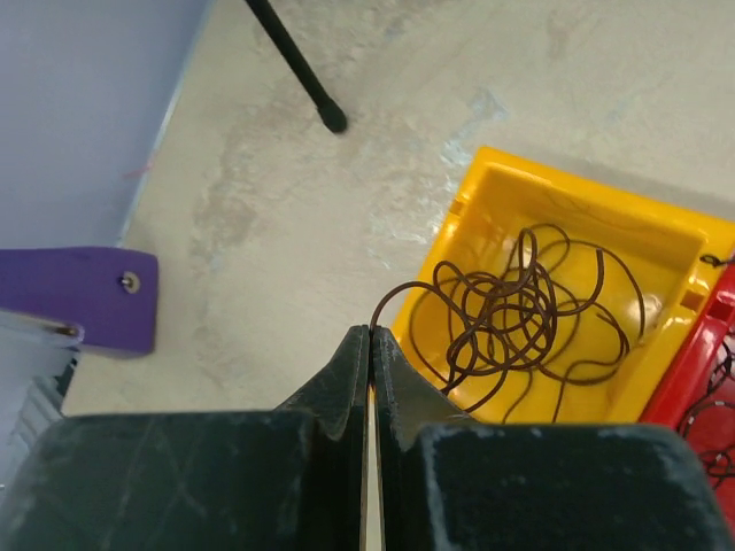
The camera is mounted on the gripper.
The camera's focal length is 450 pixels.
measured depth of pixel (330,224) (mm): 371
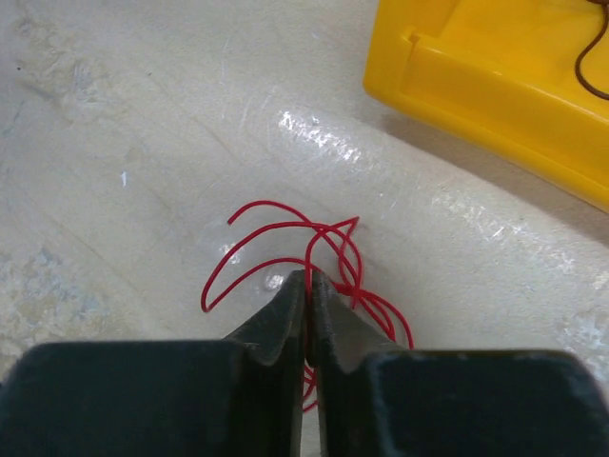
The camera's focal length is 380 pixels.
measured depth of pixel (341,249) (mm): 171
